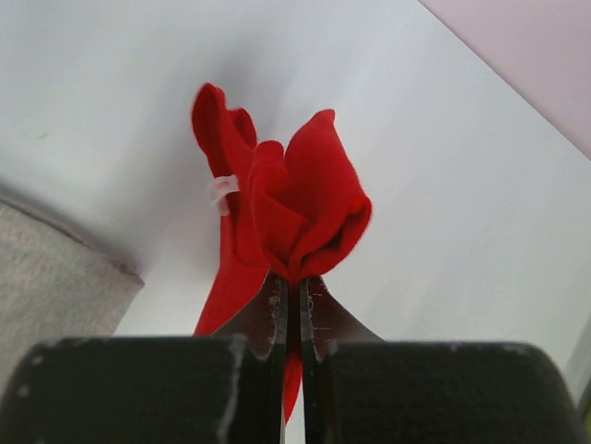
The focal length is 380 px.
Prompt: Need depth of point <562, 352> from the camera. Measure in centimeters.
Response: Around 54.0 cm

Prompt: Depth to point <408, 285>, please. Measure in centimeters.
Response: Around 46.7 cm

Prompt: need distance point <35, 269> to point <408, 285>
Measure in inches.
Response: Around 15.7 in

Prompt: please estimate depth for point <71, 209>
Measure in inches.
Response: Around 14.4 in

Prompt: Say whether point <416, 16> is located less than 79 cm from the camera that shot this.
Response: Yes

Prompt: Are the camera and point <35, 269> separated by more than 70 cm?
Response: No

